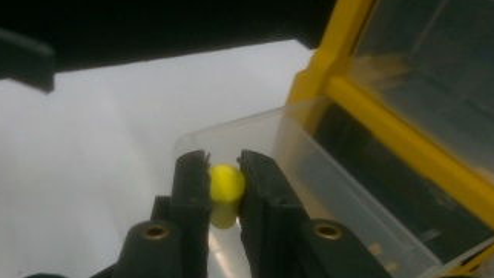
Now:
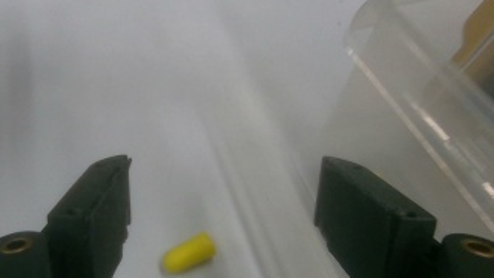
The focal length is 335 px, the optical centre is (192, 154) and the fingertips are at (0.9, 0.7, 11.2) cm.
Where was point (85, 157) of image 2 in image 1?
[14, 248]
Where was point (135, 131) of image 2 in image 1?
[55, 222]
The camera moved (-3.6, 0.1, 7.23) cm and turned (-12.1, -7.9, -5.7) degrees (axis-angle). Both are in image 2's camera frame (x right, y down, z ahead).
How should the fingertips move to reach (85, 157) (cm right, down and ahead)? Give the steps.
Same point in image 1: (14, 248)
Lens distortion: small, but the parallax is too slight for a reliable depth
Depth by eye ≈ 18.8 cm
Right of the camera = (x - centre x) · depth / focal length = (85 - 192) · 18.8 / 335 = -6.0 cm
Down from the camera = (y - centre y) · depth / focal length = (157 - 154) · 18.8 / 335 = 0.2 cm
Offset = (right, down, depth) - fingertips = (-6.0, 0.2, 18.8) - (0.9, 0.7, 11.2) = (-6.9, -0.5, 7.6) cm
Between the fingers? no
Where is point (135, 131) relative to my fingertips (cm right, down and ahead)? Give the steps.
Same point in image 1: (55, 222)
Lens distortion: small
With the camera's turn undone = (55, 222) rotated by (12.1, 7.9, 5.7) degrees = (106, 138)
Disparity in x = 106 - 135 = -29 px
Pixels from centre = 106 - 192 = -86 px
Depth = (focal length · move right - pixels from centre · move ahead) / disparity = (335 · (-3.6) - (-86) · 7.23) / (-29) = (-1206 - (-621.78)) / (-29) = -584.22 / (-29) = 20.1 cm
Right of the camera = (x - centre x) · depth / focal length = (135 - 192) · 20.1 / 335 = -3.4 cm
Down from the camera = (y - centre y) · depth / focal length = (131 - 154) · 20.1 / 335 = -1.4 cm
Offset = (right, down, depth) - fingertips = (-3.4, -1.4, 20.1) - (0.9, 0.7, 11.2) = (-4.3, -2.1, 8.9) cm
Between the fingers? no
